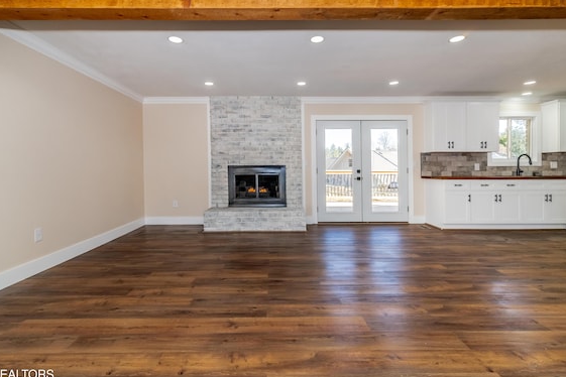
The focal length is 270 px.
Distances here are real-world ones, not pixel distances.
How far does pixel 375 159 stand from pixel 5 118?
202 inches

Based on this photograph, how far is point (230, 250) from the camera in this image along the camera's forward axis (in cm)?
360

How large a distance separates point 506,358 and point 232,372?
4.99 feet

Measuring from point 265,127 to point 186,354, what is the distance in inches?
163

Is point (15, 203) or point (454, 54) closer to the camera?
point (15, 203)

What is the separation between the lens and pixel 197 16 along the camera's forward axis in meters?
1.99

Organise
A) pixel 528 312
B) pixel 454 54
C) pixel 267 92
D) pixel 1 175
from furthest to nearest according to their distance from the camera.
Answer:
pixel 267 92 → pixel 454 54 → pixel 1 175 → pixel 528 312

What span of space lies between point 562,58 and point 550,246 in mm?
2409

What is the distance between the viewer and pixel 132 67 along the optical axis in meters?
3.44

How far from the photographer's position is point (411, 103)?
5082mm

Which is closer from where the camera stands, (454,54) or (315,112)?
(454,54)

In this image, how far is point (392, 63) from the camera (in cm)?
330

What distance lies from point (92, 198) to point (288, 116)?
3.39 m

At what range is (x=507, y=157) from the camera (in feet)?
17.1

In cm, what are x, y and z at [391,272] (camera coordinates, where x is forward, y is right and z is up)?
(277, 111, -85)

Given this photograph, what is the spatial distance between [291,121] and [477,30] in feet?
10.3

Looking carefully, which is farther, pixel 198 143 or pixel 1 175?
pixel 198 143

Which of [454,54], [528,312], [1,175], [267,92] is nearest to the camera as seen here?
[528,312]

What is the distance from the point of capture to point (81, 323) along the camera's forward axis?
1916 mm

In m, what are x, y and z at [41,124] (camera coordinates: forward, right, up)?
(2.86, -2.56, 0.69)

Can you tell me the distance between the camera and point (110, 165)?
407cm

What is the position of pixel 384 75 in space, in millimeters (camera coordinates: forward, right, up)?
(3758, 1448, 1618)

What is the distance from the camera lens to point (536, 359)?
1.53 metres
